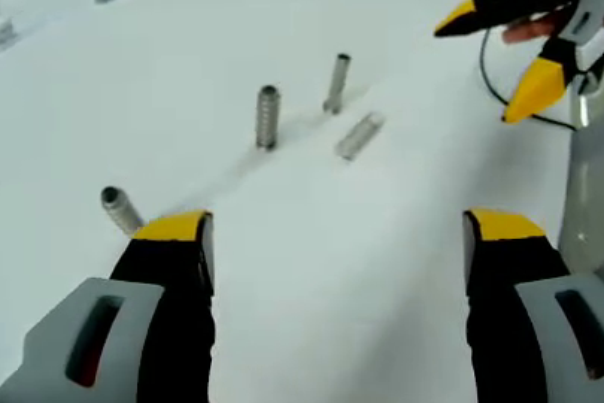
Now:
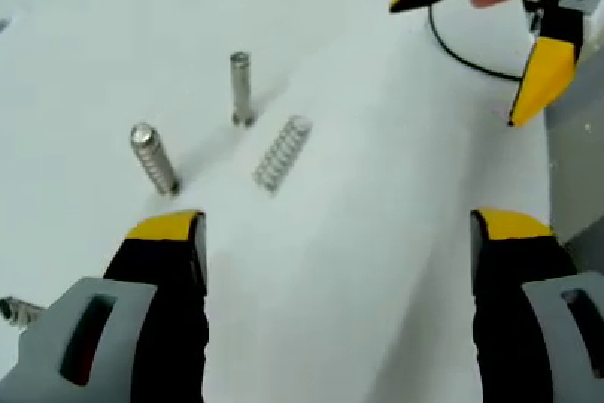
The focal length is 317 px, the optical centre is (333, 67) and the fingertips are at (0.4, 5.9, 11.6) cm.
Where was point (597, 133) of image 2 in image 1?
out of view
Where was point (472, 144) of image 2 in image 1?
[508, 164]
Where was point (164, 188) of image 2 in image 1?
[263, 142]
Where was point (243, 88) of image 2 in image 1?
[340, 82]
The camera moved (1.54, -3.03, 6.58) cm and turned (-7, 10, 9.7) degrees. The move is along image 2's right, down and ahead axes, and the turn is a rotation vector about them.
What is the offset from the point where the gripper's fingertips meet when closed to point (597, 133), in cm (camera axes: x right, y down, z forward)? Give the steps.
In image 1: out of view, so can't triangulate
Depth by eye ≈ 21.9 cm
Right of the camera ≈ 25.1 cm
Down from the camera ≈ 6.3 cm
Offset = (right, down, depth) − fingertips = (25.1, 6.3, 21.9) − (0.4, 5.9, 11.6) = (24.7, 0.4, 10.3) cm
Is that point where the fingertips would close? no
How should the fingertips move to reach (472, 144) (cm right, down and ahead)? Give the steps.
In image 1: (508, 164)
Lens distortion: noticeable, but triangulation still works here
With the camera's turn undone = (508, 164) rotated by (7, -10, -9.7) degrees = (448, 94)
Parallax in y = 94 − 144 = -50 px
Pixels from centre = 94 − 67 = 27 px
Depth = (focal length × move down − pixels from centre × move ahead) / parallax = (317 × (-3.03) − 27 × 6.58) / (-50) = (-960.51 − 177.66) / (-50) = -1138.17 / (-50) = 22.8 cm
Right of the camera ≈ 10.9 cm
Down from the camera ≈ 6.1 cm
Offset = (right, down, depth) − fingertips = (10.9, 6.1, 22.8) − (0.4, 5.9, 11.6) = (10.5, 0.2, 11.2) cm
Is that point where the fingertips would close? no
